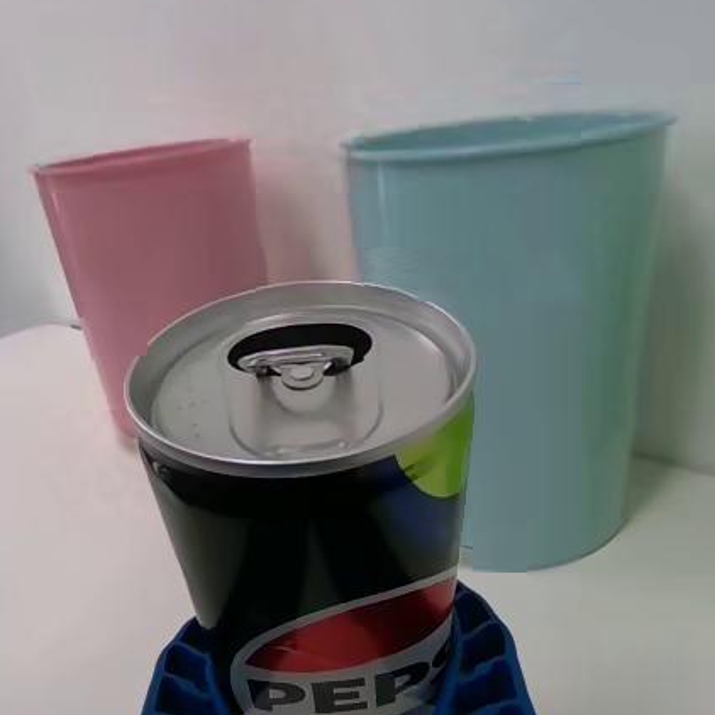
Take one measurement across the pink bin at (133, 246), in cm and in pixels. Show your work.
Real size: about 14.2 cm
Edges: (75, 303), (259, 246)
Apparent size = sqrt((259 - 75)^2 + (303 - 246)^2) = 193 px
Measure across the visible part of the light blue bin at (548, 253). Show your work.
Real size: about 26.1 cm
Edges: (508, 120), (541, 566)
Apparent size = sqrt((541 - 508)^2 + (566 - 120)^2) = 447 px
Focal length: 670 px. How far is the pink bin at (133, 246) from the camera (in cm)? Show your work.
Depth = focal length * real size / apparent size = 670 * 14.2 / 193 = 49.3 cm
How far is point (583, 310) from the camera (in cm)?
30.2
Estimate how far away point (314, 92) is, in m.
0.492
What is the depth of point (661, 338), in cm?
41.2
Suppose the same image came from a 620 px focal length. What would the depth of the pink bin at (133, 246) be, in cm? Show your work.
Depth = focal length * real size / apparent size = 620 * 14.2 / 193 = 45.6 cm
